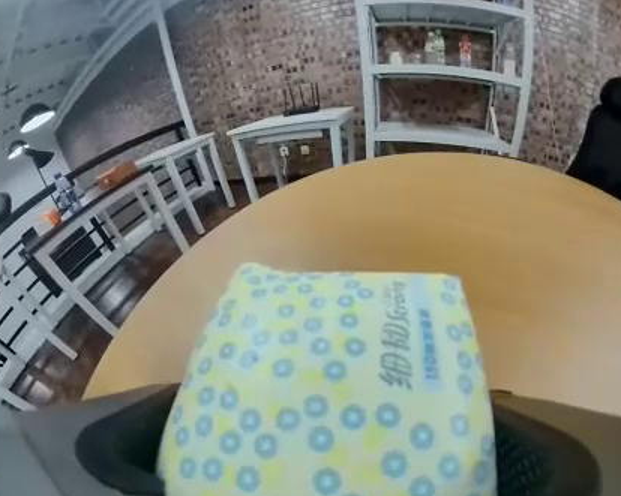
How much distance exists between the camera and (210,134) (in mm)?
1845

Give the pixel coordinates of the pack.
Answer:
[330, 414]

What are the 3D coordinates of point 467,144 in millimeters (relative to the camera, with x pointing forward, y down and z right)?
(1149, -646, 916)

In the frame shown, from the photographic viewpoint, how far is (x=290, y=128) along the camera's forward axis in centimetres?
133.2

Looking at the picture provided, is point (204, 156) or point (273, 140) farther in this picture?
point (204, 156)

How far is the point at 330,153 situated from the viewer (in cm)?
210.7

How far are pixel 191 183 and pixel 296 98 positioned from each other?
1628 mm

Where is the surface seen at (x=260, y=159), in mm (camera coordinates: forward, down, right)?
(2484, -1000, -560)

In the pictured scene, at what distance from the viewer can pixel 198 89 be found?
2.136m

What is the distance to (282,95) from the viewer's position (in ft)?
6.327

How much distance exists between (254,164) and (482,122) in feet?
7.378

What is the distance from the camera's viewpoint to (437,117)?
1562 mm

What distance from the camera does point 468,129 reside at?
1.388 meters

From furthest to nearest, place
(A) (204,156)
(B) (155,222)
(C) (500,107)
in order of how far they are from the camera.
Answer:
(A) (204,156) → (B) (155,222) → (C) (500,107)

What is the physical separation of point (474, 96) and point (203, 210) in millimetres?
2570

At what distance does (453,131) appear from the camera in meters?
1.329

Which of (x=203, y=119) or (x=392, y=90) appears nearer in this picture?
(x=392, y=90)

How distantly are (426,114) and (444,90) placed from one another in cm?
23.4
